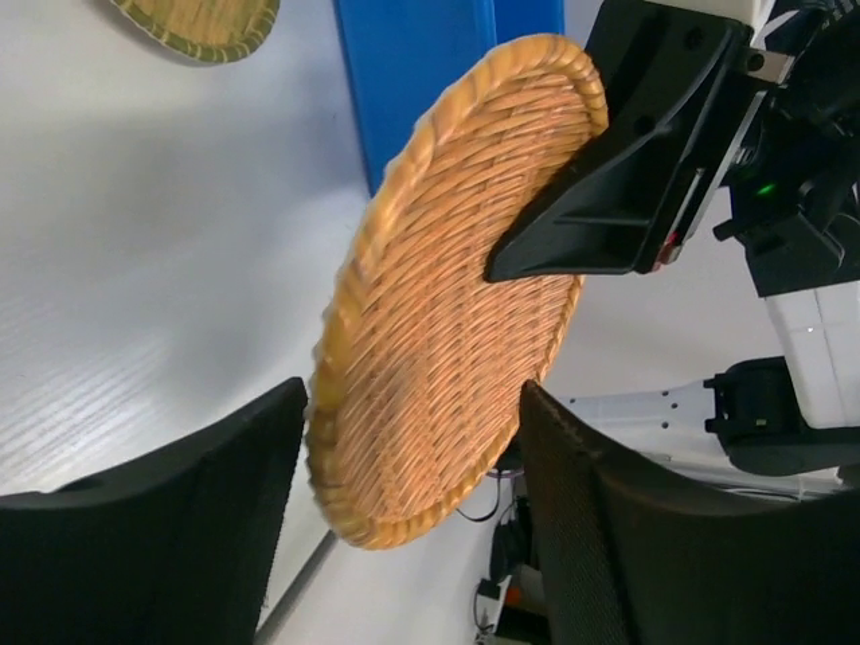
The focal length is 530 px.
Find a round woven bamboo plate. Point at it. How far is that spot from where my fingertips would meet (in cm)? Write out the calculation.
Where the fingertips would meet: pixel (408, 386), depth ~ 14.9 cm
Round woven bamboo plate: pixel (427, 350), depth ~ 17.9 cm
Ahead = object depth - fingertip depth = 17.9 - 14.9 = 3.0 cm
Right of the fingertips ~ 0.5 cm
Down from the fingertips ~ -0.9 cm
Straight-line distance = sqrt(ahead**2 + right**2 + down**2) = sqrt(3.0**2 + 0.5**2 + (-0.9)**2) = 3.2 cm
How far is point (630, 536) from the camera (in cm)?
6.4
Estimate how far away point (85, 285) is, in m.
0.265
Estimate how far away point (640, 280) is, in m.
0.808
